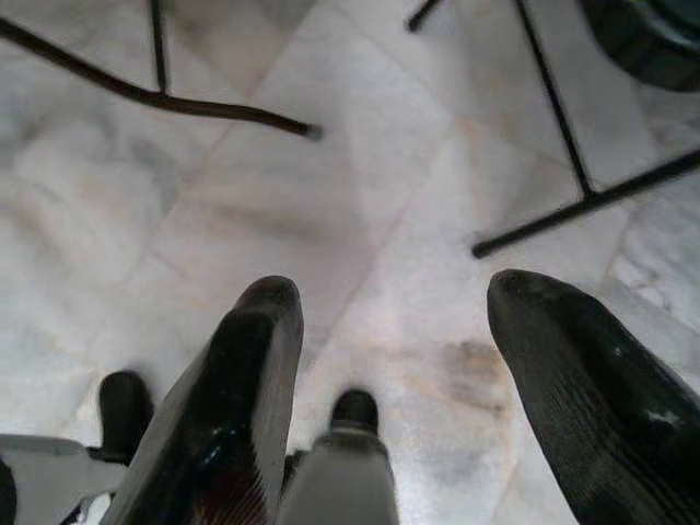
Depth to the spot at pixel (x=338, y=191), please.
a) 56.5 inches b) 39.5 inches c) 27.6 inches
c
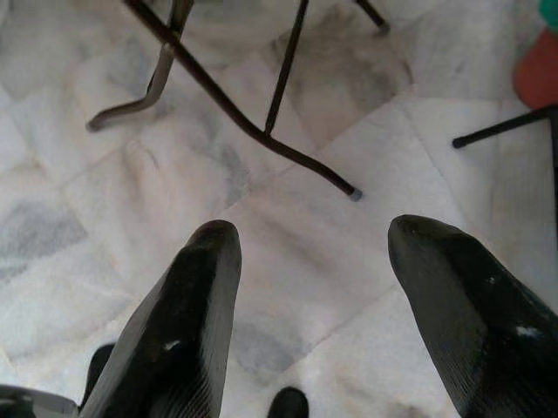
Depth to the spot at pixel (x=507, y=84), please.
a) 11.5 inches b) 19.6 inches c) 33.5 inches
c
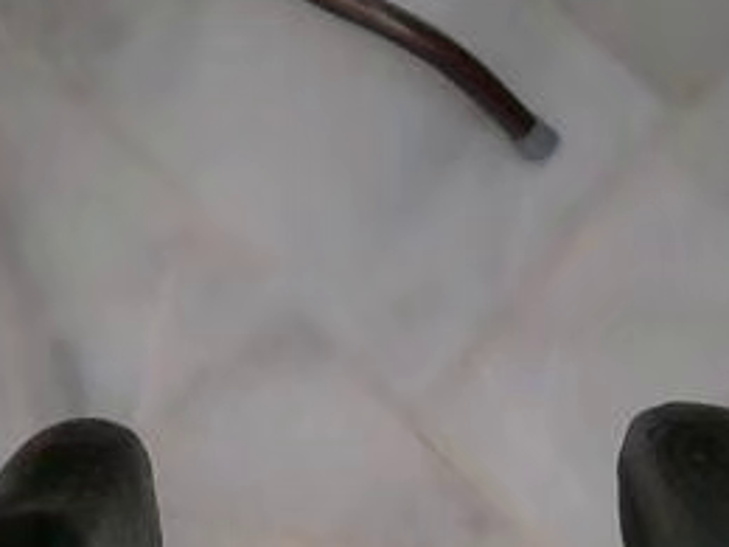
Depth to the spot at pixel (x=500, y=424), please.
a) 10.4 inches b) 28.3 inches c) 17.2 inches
b
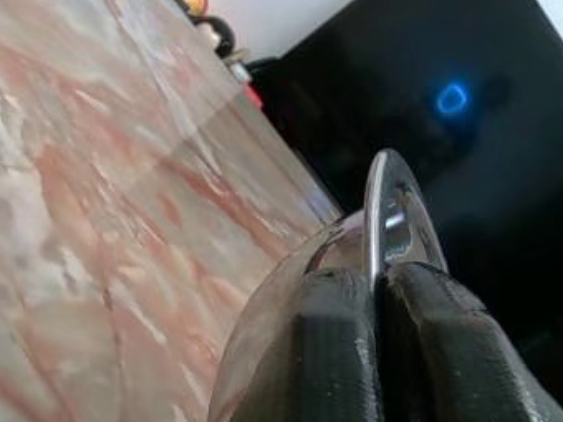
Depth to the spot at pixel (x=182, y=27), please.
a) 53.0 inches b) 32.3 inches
b
